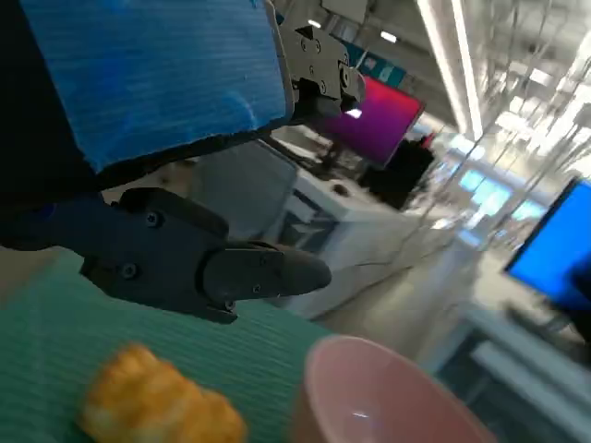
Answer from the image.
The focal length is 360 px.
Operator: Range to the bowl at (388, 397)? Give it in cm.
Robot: about 35.5 centimetres
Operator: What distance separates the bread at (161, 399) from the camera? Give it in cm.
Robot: about 24.7 centimetres
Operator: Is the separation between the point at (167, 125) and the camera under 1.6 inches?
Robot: no
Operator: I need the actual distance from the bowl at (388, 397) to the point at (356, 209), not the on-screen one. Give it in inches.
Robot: about 43.1 inches
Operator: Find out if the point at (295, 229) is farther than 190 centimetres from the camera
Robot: no
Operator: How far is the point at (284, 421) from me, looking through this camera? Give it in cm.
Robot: about 34.7 centimetres
